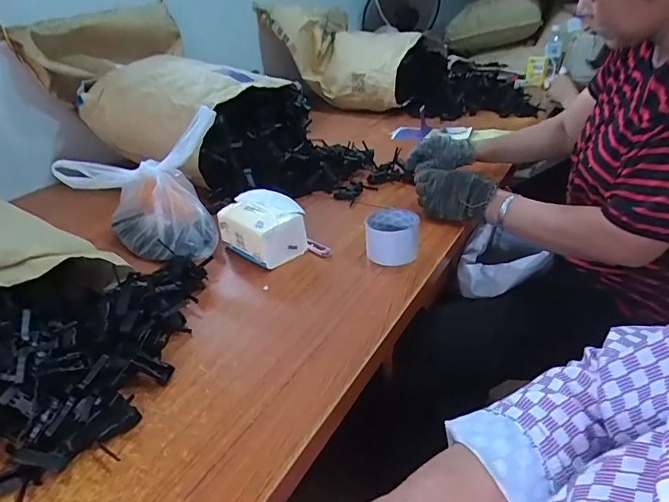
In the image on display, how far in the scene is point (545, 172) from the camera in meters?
1.244

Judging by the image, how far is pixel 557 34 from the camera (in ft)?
4.913

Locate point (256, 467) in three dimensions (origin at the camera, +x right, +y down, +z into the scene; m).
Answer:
(-0.073, 0.203, 0.413)

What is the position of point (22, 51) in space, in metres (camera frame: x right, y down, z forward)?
(-0.674, -0.430, 0.950)

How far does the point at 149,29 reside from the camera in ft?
3.877

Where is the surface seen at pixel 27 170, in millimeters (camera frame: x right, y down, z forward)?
(-747, -195, 1070)

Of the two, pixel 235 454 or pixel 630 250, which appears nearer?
pixel 235 454

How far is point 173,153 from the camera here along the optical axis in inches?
29.59

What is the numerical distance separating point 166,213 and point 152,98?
323 mm

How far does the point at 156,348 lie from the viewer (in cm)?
54.3

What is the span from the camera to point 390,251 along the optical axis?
0.693 meters

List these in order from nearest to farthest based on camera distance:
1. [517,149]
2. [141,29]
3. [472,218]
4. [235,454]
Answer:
[235,454] < [472,218] < [517,149] < [141,29]

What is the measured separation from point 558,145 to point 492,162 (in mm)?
150

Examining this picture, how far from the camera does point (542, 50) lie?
1572 millimetres

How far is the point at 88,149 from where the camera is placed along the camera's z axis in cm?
110.0

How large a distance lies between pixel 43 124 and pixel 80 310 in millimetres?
734

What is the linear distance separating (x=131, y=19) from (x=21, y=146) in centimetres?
42.1

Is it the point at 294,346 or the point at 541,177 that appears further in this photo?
the point at 541,177

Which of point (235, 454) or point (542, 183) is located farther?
point (542, 183)

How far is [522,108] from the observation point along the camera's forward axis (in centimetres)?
138.4

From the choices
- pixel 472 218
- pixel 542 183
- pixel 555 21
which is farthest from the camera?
pixel 555 21

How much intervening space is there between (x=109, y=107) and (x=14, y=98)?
0.781ft

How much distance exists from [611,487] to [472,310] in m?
0.495
